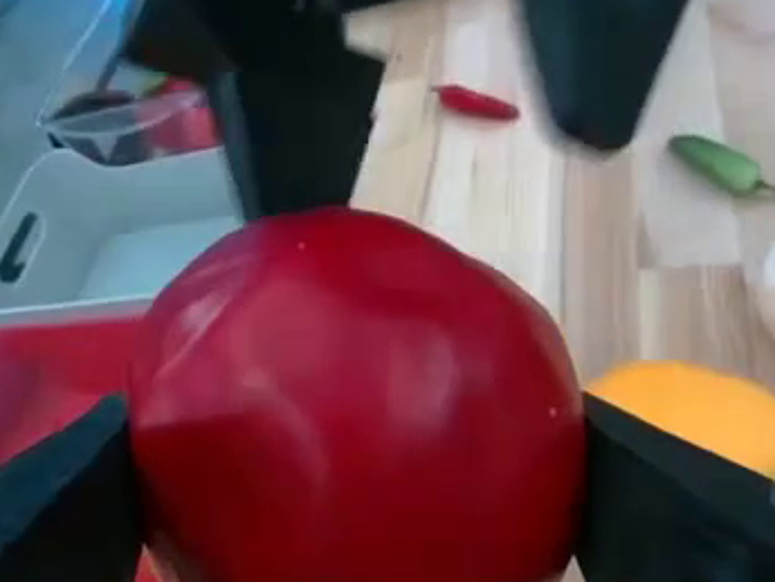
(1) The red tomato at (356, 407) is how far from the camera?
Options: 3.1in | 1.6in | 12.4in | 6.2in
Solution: 3.1in
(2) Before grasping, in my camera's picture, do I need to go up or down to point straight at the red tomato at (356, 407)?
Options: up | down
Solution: up
